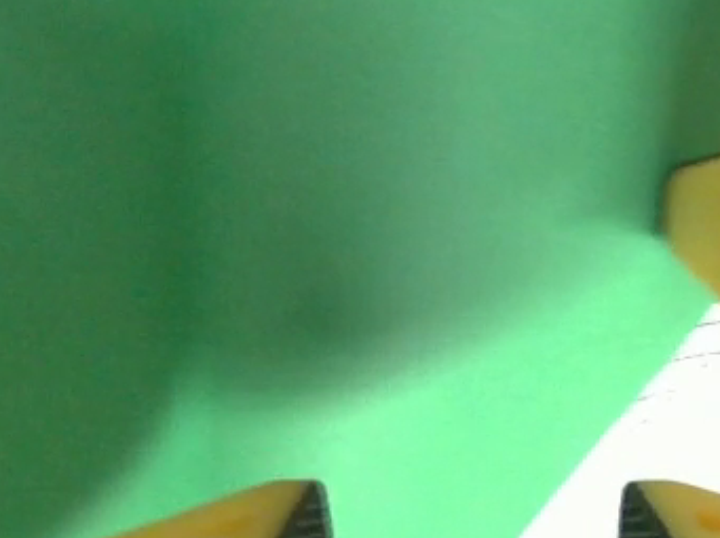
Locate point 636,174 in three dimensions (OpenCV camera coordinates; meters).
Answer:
(0.049, -0.017, 0.140)

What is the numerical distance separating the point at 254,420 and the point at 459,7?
0.072 meters

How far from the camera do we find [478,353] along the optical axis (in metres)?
0.139

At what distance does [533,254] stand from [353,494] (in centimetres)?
4.9

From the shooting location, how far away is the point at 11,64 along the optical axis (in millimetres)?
108

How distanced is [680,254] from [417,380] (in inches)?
1.97

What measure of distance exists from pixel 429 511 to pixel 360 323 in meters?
0.036

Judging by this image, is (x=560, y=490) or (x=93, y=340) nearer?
(x=93, y=340)

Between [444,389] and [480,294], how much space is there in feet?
0.056

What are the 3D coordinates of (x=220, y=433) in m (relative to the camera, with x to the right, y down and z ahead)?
(-0.020, 0.024, 0.128)

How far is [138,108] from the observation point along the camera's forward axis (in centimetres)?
11.5

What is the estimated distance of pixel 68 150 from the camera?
0.113m

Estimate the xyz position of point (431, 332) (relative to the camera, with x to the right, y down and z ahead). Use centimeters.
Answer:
(1.2, 1.0, 13.6)

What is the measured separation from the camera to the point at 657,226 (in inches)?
5.65

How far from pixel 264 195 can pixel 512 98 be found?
0.142ft

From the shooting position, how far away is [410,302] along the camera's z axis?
0.134 metres

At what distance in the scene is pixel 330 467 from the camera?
135 millimetres

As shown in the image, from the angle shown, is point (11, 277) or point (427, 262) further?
point (427, 262)

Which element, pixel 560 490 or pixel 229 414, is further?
pixel 560 490

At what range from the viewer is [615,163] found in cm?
13.9

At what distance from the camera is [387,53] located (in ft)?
0.412
